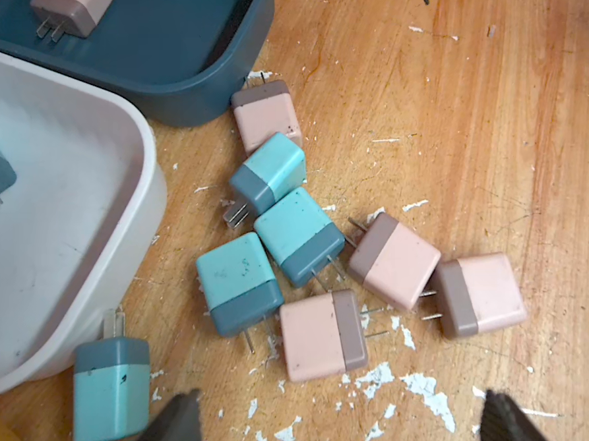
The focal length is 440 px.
Could you estimate how far the teal plug near (114, 361) is from the camera? (Unit: cm) Roughly 22.9 centimeters from the viewpoint.
The teal plug near (114, 361) width? (Unit: cm) Looks like 3.7 centimeters.
